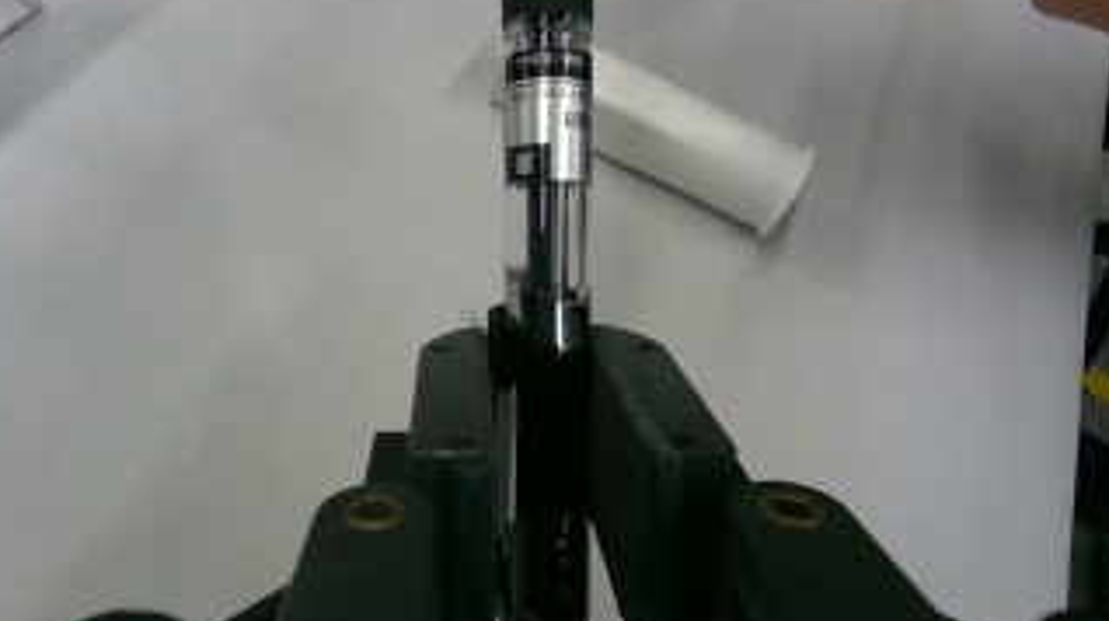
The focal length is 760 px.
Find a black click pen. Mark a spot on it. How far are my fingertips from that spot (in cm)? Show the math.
Where the fingertips would meet: at (538, 389), depth ~ 11.4 cm
Black click pen: at (538, 329), depth ~ 8.7 cm
Forward = object depth - fingertip depth = 8.7 - 11.4 = -2.7 cm
Right of the fingertips ~ -0.2 cm
Down from the fingertips ~ -0.9 cm
Total distance = sqrt(forward**2 + right**2 + down**2) = sqrt((-2.7)**2 + (-0.2)**2 + (-0.9)**2) = 2.9 cm
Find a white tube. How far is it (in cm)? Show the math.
Pixel: (660, 130)
Edge pixels: (667, 184), (706, 101)
Apparent size = sqrt((706 - 667)**2 + (184 - 101)**2) = 92 px
Real size ~ 2.4 cm
Depth = focal length * real size / apparent size = 760 * 2.4 / 92 = 19.8 cm
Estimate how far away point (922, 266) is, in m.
0.225
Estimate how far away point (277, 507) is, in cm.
16.0
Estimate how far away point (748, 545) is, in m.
0.062
